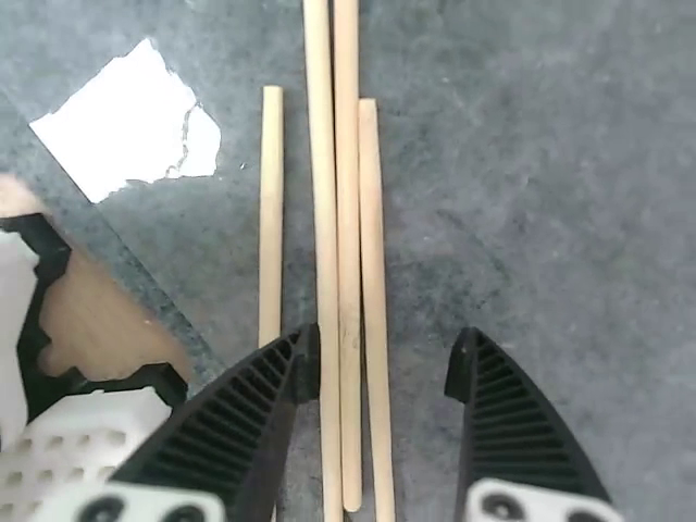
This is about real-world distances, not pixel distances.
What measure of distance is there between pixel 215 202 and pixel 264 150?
1.9 centimetres

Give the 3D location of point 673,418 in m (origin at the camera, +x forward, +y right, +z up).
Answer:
(0.131, 0.084, -0.042)

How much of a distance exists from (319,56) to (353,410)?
92 millimetres

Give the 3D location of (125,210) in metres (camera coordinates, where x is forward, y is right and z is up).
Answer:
(0.129, -0.061, 0.013)

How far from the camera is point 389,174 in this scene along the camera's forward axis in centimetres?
12.4

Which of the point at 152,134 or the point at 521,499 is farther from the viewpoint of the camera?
the point at 152,134

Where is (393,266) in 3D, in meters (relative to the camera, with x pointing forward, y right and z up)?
(0.129, 0.009, -0.001)

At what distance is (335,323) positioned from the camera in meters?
0.13

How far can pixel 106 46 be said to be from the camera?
11.8cm

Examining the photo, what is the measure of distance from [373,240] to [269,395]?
0.150 ft

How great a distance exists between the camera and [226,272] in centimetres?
13.2

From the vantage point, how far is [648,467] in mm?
134

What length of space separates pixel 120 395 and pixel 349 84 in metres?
0.10

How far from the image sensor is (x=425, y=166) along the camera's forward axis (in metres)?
0.12

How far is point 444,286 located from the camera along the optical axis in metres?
0.13

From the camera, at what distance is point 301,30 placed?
11.6 cm

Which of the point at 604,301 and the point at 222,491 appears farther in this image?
the point at 604,301

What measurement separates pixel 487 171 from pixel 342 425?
7.9 centimetres

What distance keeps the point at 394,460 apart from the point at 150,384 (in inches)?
2.83

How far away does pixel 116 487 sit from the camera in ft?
0.24

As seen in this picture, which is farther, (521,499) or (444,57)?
(444,57)
